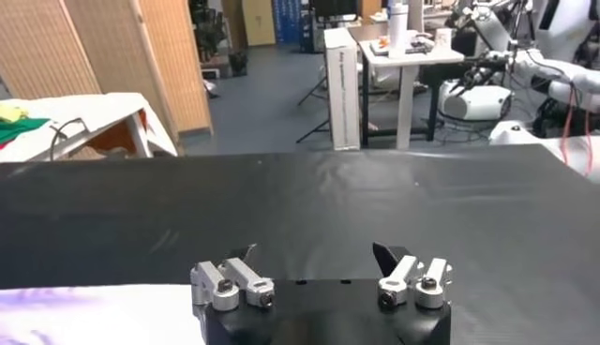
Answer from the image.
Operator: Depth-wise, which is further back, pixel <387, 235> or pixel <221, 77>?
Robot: Pixel <221, 77> is the farther one.
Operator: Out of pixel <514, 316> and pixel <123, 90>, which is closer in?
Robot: Pretty sure it's pixel <514, 316>.
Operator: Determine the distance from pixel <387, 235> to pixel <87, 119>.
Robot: I'd say 1.01 meters.
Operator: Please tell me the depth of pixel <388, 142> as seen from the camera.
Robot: The camera is 2.42 meters from pixel <388, 142>.
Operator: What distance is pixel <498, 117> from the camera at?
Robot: It's roughly 2.48 meters from the lens.
